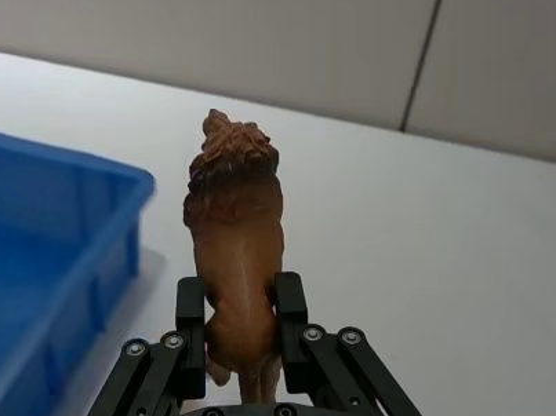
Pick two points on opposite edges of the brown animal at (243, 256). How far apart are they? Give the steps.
Real span ≈ 2.7 cm
Opposite edges: (195, 258), (281, 255)
Span in the image = sqrt((281 - 195)^2 + (258 - 255)^2) = 86 px
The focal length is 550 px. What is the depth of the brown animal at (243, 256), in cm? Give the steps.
Depth = focal length * real span / span in the image = 550 * 2.7 / 86 = 17.3 cm
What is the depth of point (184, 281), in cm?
16.6
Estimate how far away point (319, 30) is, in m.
0.526
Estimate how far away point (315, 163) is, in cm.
48.5
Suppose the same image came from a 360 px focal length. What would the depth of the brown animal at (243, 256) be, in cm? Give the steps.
Depth = focal length * real span / span in the image = 360 * 2.7 / 86 = 11.3 cm
